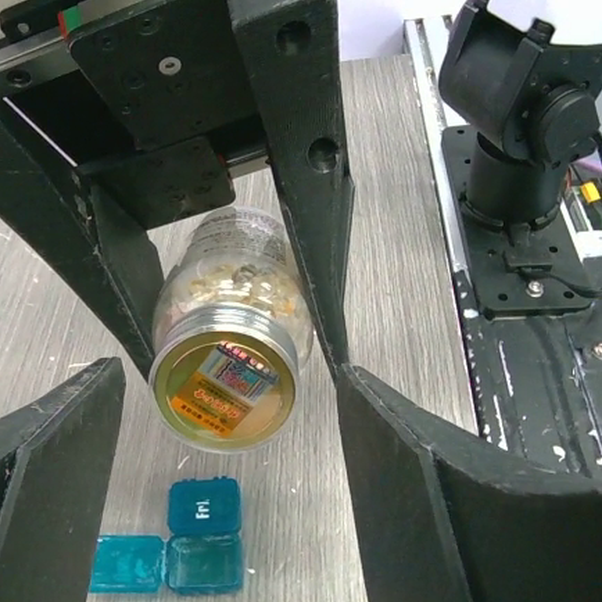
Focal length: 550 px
**Question:** how far left-right is the teal container at (204,543) relative to the hand
**Answer:** left: 0.015 meters

**Question:** Distance the end effector must still advance to draw level with the teal container at (204,543)?
**Answer:** 0.005 meters

